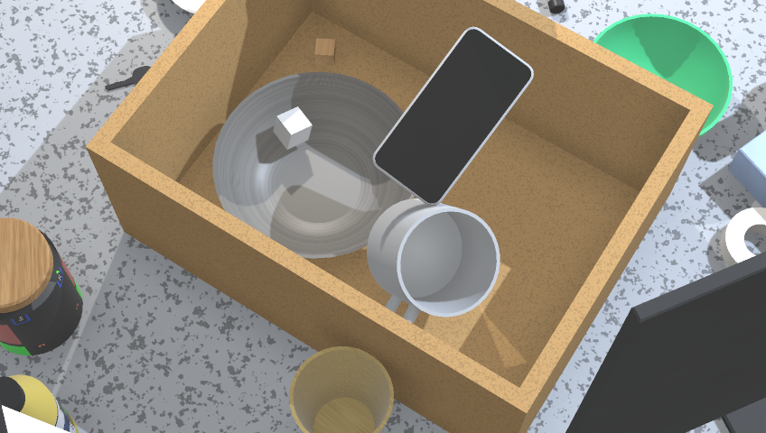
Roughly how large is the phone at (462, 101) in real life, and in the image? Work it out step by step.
True size ≈ 14.0 cm
Opposite edges: (401, 185), (504, 46)
Apparent size = √((504 - 401)² + (185 - 46)²) = 173 px
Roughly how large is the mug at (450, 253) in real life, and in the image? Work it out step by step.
True size ≈ 11.2 cm
Opposite edges: (369, 268), (497, 246)
Apparent size = √((497 - 369)² + (268 - 246)²) = 130 px
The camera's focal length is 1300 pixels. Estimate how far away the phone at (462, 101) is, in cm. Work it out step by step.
Distance = focal length × true size / apparent size = 1300 × 14.0 / 173 = 105.2 cm
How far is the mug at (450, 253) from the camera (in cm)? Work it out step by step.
Distance = focal length × true size / apparent size = 1300 × 11.2 / 130 = 112.0 cm
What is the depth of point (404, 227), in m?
1.049
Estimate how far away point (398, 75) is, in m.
1.240
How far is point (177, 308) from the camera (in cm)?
114.6
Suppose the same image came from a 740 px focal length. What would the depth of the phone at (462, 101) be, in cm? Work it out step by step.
Distance = focal length × true size / apparent size = 740 × 14.0 / 173 = 59.9 cm
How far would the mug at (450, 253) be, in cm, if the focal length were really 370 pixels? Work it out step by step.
Distance = focal length × true size / apparent size = 370 × 11.2 / 130 = 31.9 cm
